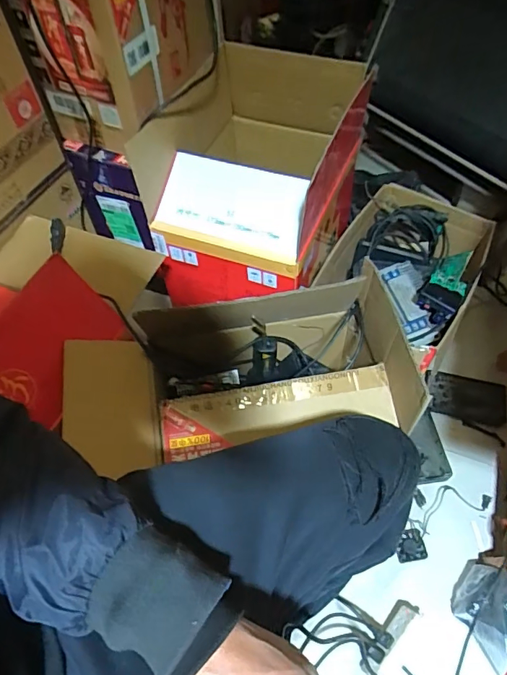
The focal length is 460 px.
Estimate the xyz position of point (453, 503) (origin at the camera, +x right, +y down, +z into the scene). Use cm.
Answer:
(36.1, 30.2, 79.4)

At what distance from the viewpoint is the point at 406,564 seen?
0.745 meters

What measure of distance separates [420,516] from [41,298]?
2.323 feet

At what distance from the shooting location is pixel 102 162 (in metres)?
0.900

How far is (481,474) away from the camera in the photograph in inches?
32.38

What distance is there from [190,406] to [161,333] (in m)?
0.150

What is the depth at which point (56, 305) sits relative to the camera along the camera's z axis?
659 millimetres

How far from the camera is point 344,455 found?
1.416 ft

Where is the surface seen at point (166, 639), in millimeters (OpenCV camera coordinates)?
(-53, 184, 260)

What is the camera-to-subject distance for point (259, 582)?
372 millimetres

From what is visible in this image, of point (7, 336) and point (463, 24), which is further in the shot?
point (463, 24)

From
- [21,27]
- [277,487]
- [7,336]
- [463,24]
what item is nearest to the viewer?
[277,487]

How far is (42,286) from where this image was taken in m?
0.657

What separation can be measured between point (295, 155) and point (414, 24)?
32.7 centimetres

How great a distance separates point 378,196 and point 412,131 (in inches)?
6.28

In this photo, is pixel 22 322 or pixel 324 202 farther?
pixel 324 202

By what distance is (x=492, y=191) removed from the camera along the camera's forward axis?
44.26 inches

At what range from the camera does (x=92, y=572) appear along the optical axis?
0.894ft

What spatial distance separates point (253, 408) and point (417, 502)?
403mm

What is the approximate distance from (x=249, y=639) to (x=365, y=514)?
183mm

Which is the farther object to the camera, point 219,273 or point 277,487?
point 219,273

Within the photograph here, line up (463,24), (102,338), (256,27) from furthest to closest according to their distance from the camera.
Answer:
1. (256,27)
2. (463,24)
3. (102,338)

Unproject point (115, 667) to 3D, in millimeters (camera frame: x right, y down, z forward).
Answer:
(-96, 229, 295)
